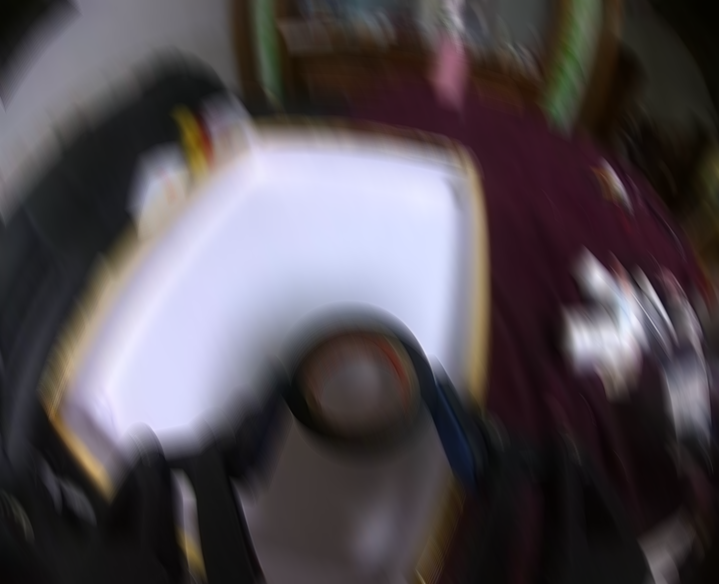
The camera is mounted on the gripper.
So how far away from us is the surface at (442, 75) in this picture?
Roughly 41.6 cm from the viewpoint.
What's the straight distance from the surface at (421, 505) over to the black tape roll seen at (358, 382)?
7.8 cm
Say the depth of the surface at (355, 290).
The surface at (355, 290) sits about 17.7 cm away.
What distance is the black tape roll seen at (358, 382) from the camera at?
Looks like 14.6 cm.
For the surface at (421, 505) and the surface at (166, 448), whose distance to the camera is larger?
The surface at (421, 505) is the farther one.
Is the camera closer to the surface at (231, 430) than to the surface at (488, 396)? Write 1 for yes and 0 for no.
1
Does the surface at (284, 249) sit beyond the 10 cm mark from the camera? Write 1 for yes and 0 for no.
1
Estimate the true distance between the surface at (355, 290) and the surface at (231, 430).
The distance is about 12.1 cm.
